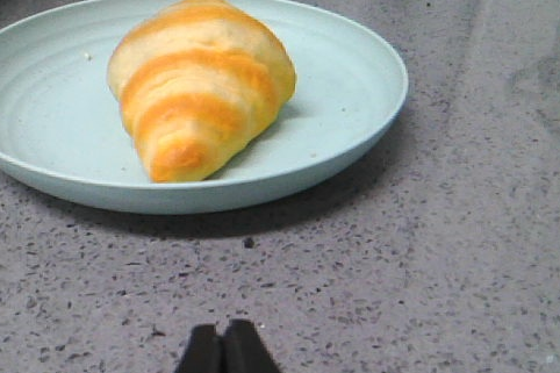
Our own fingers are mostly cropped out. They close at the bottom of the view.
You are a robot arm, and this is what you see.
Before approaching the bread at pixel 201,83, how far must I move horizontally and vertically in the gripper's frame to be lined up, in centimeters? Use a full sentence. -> The in-plane displacement from the gripper axis to the bread at pixel 201,83 amounts to 0.9 cm to the left and 3.9 cm up.
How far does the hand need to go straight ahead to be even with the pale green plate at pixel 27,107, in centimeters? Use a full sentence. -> The approach-axis offset between the TCP and the pale green plate at pixel 27,107 is 18.1 cm.
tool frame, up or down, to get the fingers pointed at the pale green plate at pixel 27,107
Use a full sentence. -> In the tool frame, pointing straight at the pale green plate at pixel 27,107 requires the gripper to move up.
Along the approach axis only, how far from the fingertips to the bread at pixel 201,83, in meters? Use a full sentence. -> To be level with the bread at pixel 201,83, the gripper must still advance 0.132 m.
